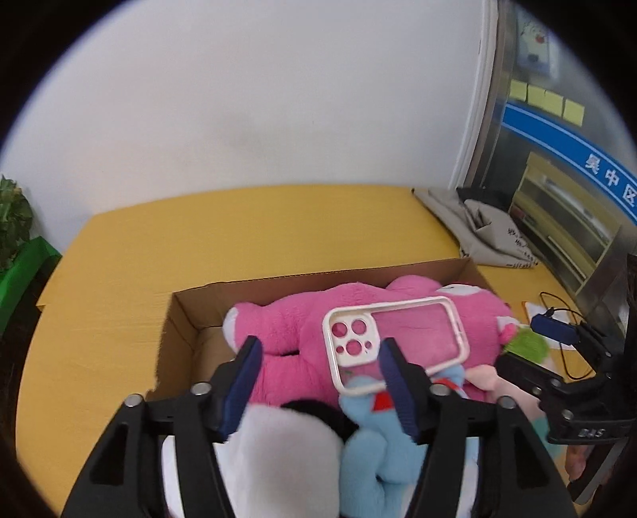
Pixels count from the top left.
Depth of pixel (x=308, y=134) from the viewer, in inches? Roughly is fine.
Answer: It's about 23 inches away.
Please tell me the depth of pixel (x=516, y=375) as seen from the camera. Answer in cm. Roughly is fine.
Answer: Depth: 18 centimetres.
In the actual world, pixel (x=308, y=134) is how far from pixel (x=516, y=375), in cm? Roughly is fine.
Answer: Best guess: 68 centimetres.
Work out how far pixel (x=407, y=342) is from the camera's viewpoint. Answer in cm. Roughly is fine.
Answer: Roughly 21 centimetres from the viewpoint.
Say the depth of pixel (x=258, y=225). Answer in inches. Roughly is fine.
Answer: 21 inches or so.
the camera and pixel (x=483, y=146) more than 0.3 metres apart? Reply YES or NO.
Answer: YES
